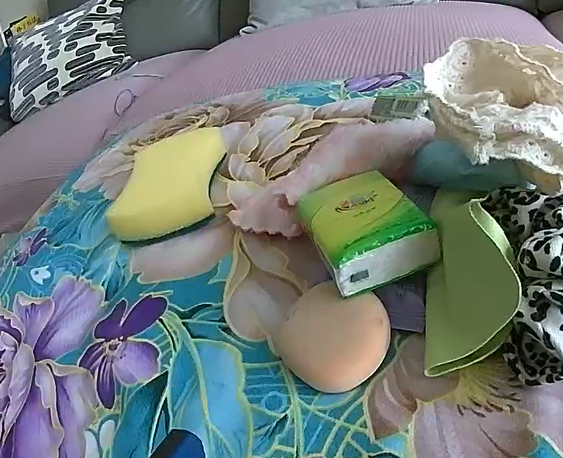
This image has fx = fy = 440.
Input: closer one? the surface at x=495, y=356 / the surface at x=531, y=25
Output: the surface at x=495, y=356
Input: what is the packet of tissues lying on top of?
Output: it's lying on the pile of things on the floral fabric, partly over a greyish piece of cloth.
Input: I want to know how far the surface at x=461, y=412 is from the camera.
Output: ~0.145 metres
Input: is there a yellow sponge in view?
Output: yes, there's a yellow sponge on the left side.
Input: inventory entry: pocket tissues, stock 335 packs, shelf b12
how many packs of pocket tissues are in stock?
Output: 335 packs
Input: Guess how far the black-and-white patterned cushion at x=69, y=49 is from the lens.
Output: ~1.054 metres
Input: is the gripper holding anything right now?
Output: no, it doesn't look like it's holding or touching anything.
